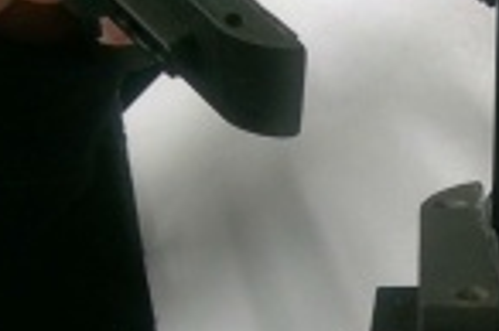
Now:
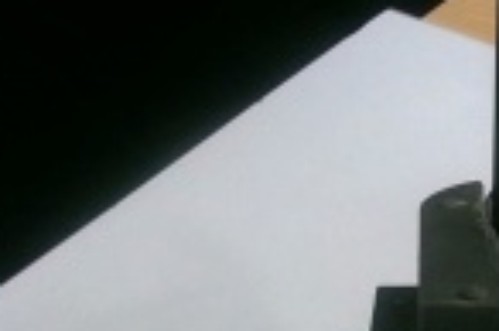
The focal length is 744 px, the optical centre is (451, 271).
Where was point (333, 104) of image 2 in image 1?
out of view
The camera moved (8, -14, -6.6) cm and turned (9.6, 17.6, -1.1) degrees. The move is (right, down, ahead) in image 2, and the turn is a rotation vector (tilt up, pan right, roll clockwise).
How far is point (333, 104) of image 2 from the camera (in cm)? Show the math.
Match in image 1: out of view, so can't triangulate
Estimated depth ≈ 50.6 cm
